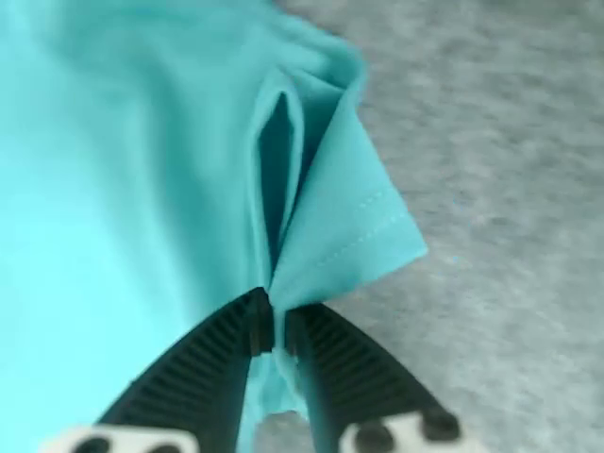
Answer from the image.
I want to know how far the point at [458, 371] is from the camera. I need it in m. 0.170
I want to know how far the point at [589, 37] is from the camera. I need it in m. 0.135
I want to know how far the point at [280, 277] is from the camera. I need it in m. 0.129
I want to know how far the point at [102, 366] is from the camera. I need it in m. 0.173
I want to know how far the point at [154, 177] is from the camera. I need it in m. 0.146
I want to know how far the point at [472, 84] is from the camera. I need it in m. 0.141
